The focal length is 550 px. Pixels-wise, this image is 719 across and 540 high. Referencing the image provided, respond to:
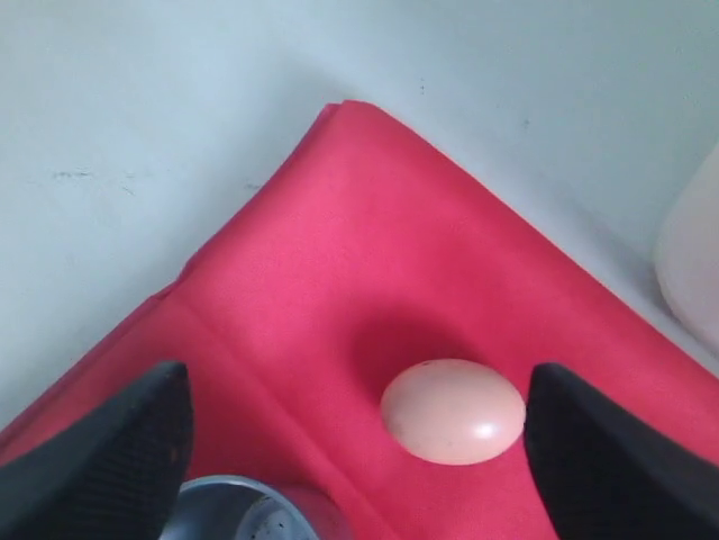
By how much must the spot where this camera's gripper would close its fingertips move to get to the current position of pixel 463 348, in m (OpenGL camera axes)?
(0.047, -0.012, -0.133)

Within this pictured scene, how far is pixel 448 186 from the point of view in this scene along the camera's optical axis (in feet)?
0.885

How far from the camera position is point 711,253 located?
0.820 ft

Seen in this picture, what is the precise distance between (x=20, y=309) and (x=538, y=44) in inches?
12.89

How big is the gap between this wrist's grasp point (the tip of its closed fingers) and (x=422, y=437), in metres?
0.112

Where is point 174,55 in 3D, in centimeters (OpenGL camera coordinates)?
(-11.6, 12.2, -35.4)

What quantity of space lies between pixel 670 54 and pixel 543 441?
253 millimetres

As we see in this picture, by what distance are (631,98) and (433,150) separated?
0.104 m

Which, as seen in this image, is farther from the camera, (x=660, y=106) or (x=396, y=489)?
(x=660, y=106)

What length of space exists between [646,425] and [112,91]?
1.175 ft

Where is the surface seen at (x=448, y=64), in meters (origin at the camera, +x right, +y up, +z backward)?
(0.051, 0.102, -0.311)

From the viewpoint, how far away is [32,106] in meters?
0.366

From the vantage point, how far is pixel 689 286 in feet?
0.811

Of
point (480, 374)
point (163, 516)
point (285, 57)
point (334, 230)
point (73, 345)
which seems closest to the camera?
point (163, 516)

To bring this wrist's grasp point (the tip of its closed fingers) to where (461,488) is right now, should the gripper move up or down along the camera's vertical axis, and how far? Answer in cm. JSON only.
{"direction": "down", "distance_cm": 7.0}

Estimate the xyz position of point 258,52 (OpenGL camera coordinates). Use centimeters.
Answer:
(-6.0, 11.9, -34.1)

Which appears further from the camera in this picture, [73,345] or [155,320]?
[73,345]

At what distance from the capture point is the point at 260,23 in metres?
0.347

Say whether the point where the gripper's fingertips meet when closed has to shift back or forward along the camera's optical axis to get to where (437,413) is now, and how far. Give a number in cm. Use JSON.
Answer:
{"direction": "forward", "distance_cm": 10.0}

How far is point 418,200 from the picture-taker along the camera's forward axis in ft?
0.889

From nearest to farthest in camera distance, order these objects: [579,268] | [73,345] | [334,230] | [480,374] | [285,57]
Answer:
[480,374] → [579,268] → [334,230] → [73,345] → [285,57]

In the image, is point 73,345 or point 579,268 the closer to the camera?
point 579,268

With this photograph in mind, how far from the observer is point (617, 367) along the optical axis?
236mm

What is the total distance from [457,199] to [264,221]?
0.322ft

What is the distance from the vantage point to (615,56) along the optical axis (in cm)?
29.1

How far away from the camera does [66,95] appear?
0.363m

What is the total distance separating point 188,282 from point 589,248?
19.9 cm
